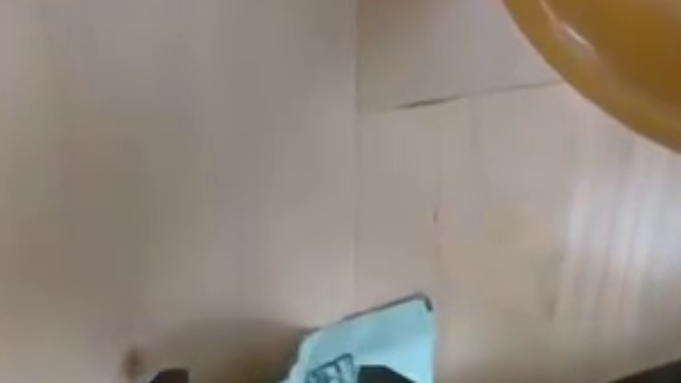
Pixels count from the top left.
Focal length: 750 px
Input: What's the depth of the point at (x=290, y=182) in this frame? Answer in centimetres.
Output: I'd say 12.6 cm.
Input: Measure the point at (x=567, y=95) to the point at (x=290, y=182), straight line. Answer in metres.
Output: 0.058 m or so.
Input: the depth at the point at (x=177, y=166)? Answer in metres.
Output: That's 0.115 m.
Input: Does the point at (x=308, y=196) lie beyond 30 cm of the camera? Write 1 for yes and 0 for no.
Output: 0
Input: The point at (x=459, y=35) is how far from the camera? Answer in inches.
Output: Maybe 5.3 in.
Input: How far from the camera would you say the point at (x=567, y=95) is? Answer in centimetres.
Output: Close to 15.1 cm.
